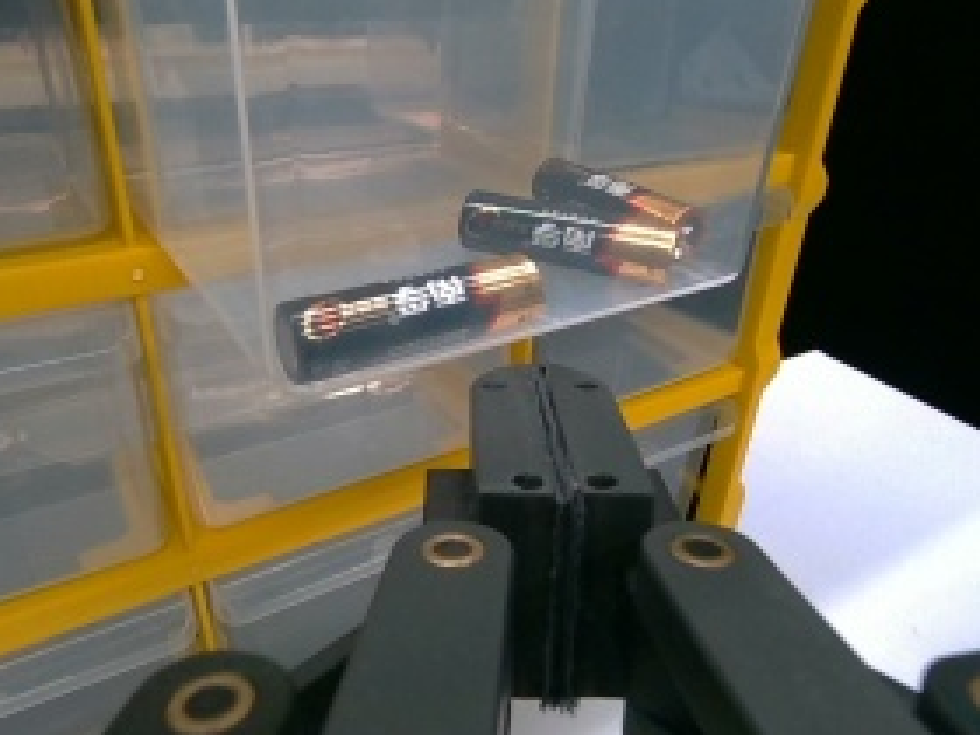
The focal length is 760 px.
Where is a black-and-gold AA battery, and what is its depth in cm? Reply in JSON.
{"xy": [344, 330], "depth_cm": 12.8}
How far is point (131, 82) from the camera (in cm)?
15.6
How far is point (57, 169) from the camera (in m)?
0.169
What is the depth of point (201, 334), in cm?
20.3
